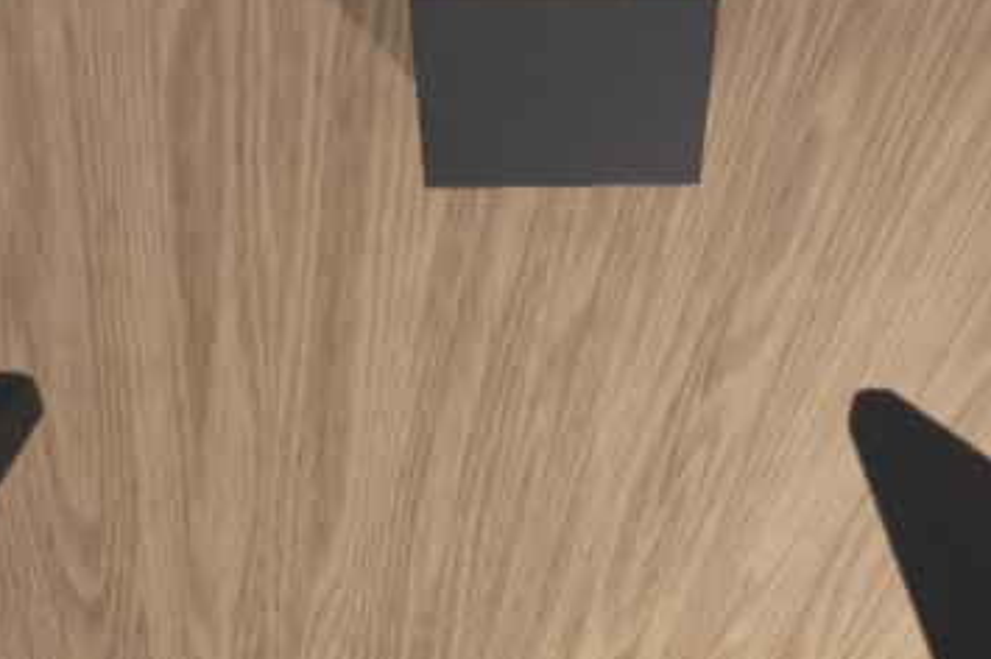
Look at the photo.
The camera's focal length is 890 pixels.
Seen from the wrist camera, the box at (562, 62) is offset from the fingertips by 15 millimetres to the right.
Seen from the wrist camera, pixel (668, 101) is offset from the fingertips by 40 millimetres to the right.
Seen from the wrist camera, pixel (766, 166) is offset from the fingertips by 79 millimetres to the right.
Measured along the approach axis, the fingertips are short of pixel (766, 166) by 168 millimetres.
